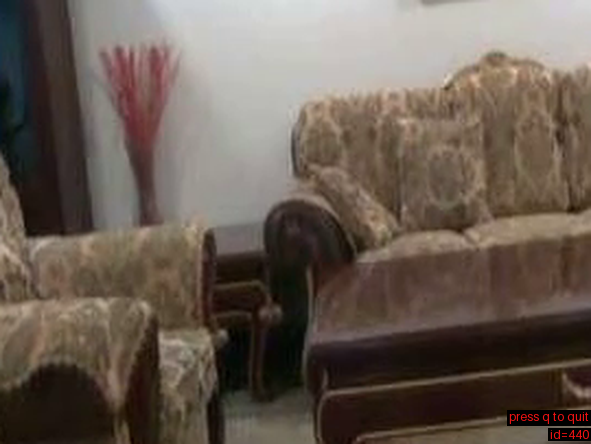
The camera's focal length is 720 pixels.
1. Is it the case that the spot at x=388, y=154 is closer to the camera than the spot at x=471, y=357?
no
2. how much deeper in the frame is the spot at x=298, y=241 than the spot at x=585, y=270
about 0.83 m
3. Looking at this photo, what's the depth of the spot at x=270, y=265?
about 2.88 m
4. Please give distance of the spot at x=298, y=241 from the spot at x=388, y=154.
about 0.72 m
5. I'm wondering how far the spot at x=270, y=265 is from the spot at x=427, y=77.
about 1.31 m
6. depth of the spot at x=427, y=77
about 3.66 m
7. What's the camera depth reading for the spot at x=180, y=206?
about 3.75 m
